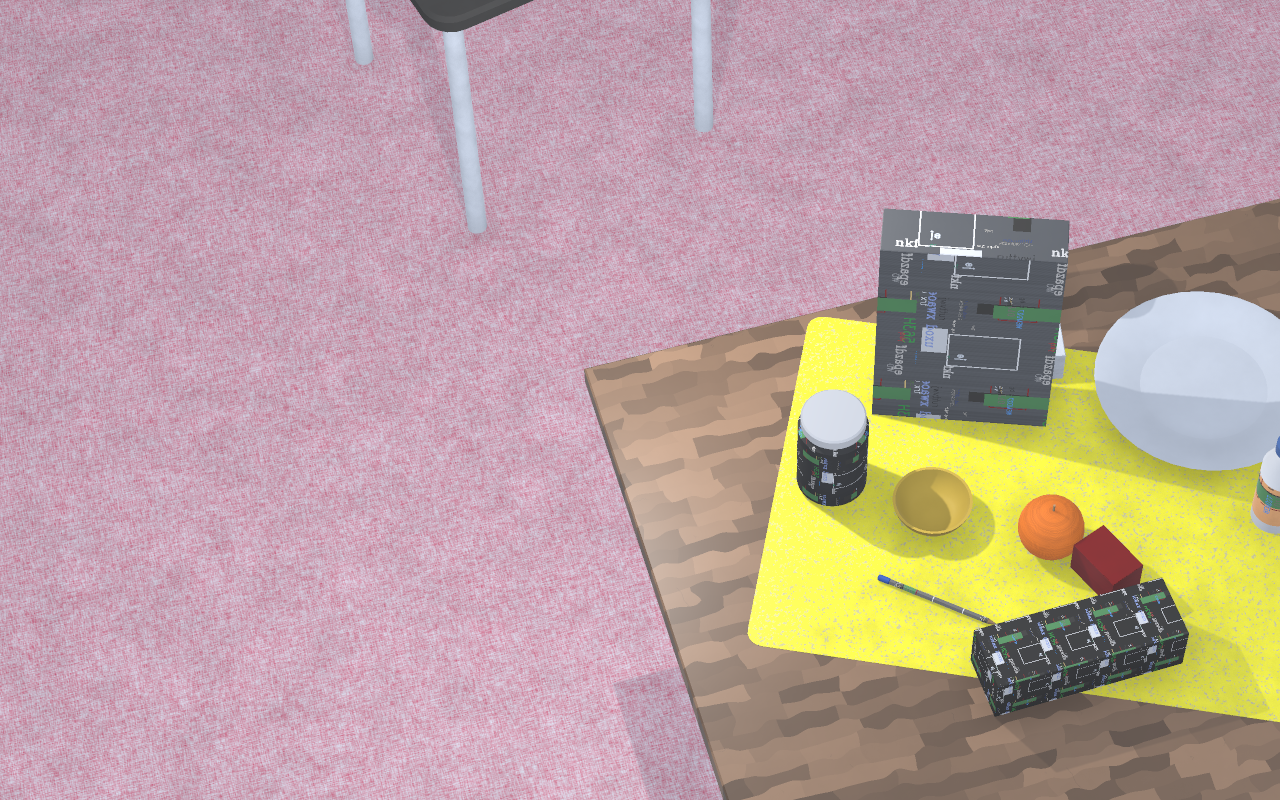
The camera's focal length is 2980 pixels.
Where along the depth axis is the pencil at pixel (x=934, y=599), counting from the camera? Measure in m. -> approximately 3.17 metres
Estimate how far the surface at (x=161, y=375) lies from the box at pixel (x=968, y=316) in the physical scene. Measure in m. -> approximately 1.47 metres
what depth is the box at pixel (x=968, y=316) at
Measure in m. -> approximately 3.16 metres
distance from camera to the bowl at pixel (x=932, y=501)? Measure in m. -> approximately 3.25 metres
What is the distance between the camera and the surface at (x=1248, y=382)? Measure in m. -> approximately 3.33 metres
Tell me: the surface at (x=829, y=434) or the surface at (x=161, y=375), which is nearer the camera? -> the surface at (x=829, y=434)
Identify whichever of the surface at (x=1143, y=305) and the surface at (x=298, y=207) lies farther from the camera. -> the surface at (x=298, y=207)
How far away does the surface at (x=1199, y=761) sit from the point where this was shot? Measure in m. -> approximately 3.06 metres
